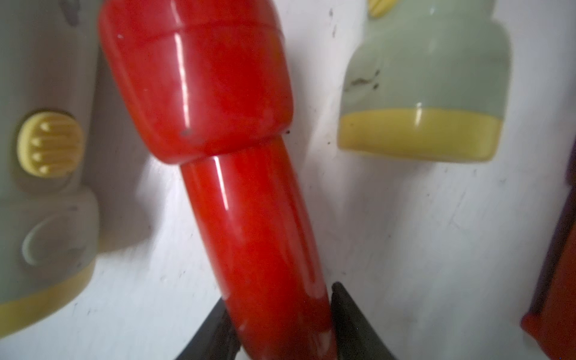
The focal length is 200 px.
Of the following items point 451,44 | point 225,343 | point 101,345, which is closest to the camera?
point 451,44

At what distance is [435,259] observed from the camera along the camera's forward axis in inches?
4.21

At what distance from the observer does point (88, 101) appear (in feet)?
0.21

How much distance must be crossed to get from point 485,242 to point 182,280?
15.6 cm

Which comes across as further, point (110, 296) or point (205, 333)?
point (110, 296)

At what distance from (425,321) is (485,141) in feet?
0.36

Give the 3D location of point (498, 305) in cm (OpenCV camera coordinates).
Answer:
(12.4, 7.0, 11.8)

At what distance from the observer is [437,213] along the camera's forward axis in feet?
0.34

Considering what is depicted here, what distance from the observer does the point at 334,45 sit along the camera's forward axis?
0.08m

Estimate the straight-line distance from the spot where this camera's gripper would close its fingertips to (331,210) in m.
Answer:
0.04

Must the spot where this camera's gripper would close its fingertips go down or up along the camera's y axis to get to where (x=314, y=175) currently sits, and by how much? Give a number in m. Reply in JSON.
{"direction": "up", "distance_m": 0.052}

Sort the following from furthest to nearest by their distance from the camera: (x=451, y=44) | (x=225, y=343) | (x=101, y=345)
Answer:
(x=101, y=345), (x=225, y=343), (x=451, y=44)

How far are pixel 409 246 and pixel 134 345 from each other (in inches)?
5.53

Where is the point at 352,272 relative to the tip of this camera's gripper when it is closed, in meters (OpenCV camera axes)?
(0.033, -0.006, 0.007)

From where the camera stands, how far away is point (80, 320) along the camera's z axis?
0.292ft

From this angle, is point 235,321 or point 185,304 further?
point 185,304

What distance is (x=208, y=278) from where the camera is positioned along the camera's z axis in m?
0.09

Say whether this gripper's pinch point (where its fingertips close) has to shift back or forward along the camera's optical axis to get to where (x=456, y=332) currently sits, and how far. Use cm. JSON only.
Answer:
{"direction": "forward", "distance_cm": 2.2}

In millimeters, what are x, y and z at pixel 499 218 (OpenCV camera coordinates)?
(114, 20, 107)

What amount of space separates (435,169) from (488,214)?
41mm

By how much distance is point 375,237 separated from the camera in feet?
0.33

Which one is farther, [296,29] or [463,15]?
[296,29]

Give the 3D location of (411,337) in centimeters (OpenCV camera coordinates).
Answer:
(7.1, 8.4, 11.4)

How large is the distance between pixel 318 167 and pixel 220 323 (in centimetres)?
6.7

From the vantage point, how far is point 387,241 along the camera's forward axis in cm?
10.2

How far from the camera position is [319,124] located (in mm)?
87

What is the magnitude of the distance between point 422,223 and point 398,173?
0.094 ft
